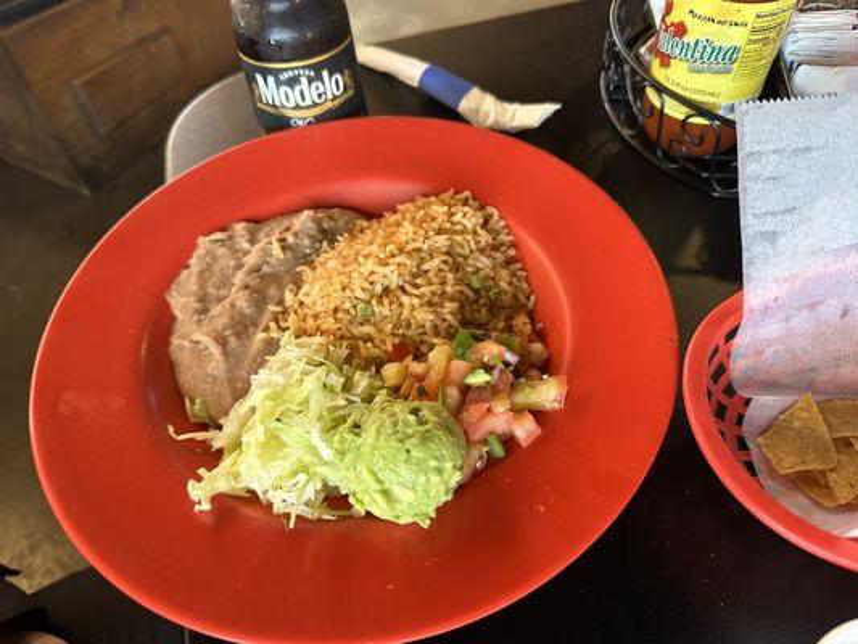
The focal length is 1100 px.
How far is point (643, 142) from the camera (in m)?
0.65
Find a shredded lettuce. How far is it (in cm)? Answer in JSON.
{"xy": [287, 430], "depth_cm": 52.3}
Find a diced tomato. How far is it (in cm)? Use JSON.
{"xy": [540, 393], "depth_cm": 51.0}
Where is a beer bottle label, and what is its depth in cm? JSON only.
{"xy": [305, 89], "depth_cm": 60.5}
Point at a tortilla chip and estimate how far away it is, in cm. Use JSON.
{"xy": [799, 440], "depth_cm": 47.1}
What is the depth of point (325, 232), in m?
0.61
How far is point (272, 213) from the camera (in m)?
0.63
